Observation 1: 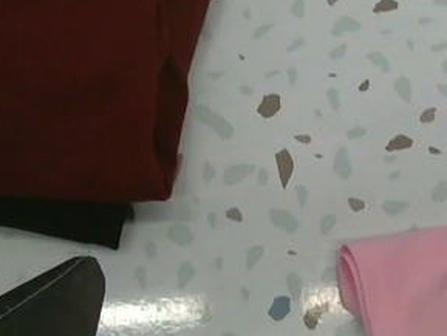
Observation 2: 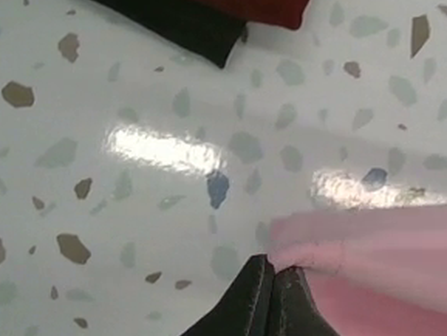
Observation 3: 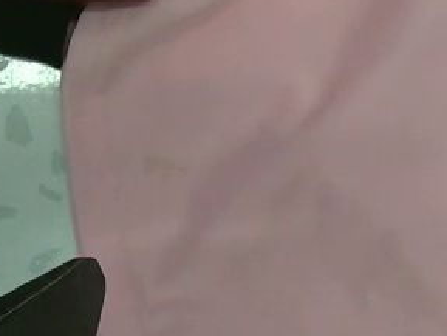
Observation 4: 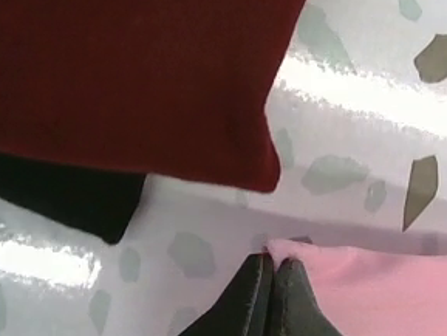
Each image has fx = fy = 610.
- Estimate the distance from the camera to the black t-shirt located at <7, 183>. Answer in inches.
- The depth at the black t-shirt located at <7, 183> is 7.5 in.
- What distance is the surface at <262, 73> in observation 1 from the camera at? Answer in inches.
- Measured from the camera, the surface at <262, 73> in observation 1 is 16.5 in away.
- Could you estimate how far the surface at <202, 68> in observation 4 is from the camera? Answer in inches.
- The photo places the surface at <202, 68> in observation 4 at a depth of 7.1 in.
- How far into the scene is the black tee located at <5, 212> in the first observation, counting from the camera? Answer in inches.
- The distance from the camera to the black tee located at <5, 212> in the first observation is 15.0 in.
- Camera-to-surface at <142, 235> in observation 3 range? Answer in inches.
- Measured from the camera, the surface at <142, 235> in observation 3 is 10.5 in away.
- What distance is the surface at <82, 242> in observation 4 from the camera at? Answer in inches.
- The depth of the surface at <82, 242> in observation 4 is 7.8 in.
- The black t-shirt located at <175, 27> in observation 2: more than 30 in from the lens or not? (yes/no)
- No
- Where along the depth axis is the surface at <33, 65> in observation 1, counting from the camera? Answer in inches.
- The range from the camera to the surface at <33, 65> in observation 1 is 14.3 in.
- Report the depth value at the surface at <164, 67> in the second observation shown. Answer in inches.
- The range from the camera to the surface at <164, 67> in the second observation shown is 13.9 in.
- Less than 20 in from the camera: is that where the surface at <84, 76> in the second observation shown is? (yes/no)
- Yes
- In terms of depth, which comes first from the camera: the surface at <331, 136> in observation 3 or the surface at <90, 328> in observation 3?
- Weighing the surface at <331, 136> in observation 3 against the surface at <90, 328> in observation 3 for camera distance, the nearer is the surface at <90, 328> in observation 3.
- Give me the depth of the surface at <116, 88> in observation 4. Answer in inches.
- Looking through the camera, the surface at <116, 88> in observation 4 is about 7.1 in away.
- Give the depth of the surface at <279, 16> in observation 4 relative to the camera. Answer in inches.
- The camera sees the surface at <279, 16> in observation 4 at a depth of 7.1 in.
